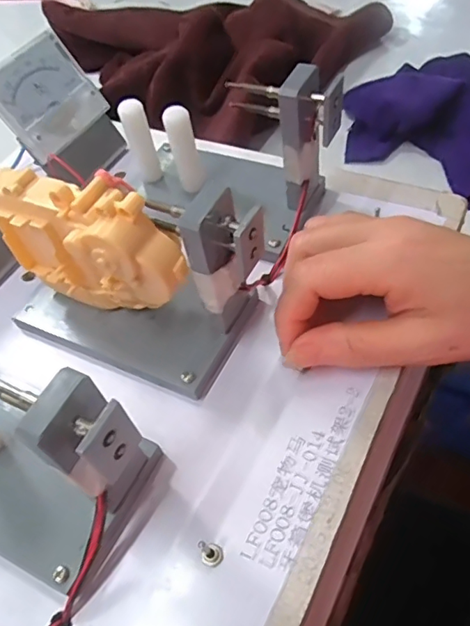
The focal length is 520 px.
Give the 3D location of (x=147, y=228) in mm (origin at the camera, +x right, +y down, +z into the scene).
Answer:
(-37, -36, 227)

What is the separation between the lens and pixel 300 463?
22.7cm

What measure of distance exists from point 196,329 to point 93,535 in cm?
10.8

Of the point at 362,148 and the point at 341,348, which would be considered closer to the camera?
the point at 341,348

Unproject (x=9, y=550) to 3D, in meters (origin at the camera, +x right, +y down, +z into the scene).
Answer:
(-0.093, 0.098, 0.211)

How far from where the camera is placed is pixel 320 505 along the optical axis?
215 millimetres

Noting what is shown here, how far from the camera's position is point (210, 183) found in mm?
338

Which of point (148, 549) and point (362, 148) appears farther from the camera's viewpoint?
point (362, 148)

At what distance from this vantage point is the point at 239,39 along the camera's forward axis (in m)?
0.530

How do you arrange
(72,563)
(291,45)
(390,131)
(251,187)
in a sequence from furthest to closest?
1. (291,45)
2. (390,131)
3. (251,187)
4. (72,563)

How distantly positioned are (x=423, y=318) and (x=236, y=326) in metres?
0.092

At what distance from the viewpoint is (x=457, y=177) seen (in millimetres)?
416

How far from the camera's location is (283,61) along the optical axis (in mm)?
484

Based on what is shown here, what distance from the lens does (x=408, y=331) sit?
0.761ft

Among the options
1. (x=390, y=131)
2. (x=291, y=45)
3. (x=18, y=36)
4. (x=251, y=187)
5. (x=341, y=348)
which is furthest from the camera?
(x=18, y=36)

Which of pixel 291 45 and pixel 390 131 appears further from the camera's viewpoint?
pixel 291 45

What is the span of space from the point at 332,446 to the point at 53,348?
15.7 cm

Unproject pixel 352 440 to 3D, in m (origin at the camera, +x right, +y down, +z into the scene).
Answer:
(0.053, 0.058, 0.230)

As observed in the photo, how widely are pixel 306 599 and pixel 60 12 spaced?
61.8cm

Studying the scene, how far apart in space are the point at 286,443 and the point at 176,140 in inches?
7.31

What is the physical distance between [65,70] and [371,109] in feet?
0.804

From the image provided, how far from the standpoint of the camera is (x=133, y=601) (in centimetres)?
20.2

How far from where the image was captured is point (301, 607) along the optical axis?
19.1 centimetres
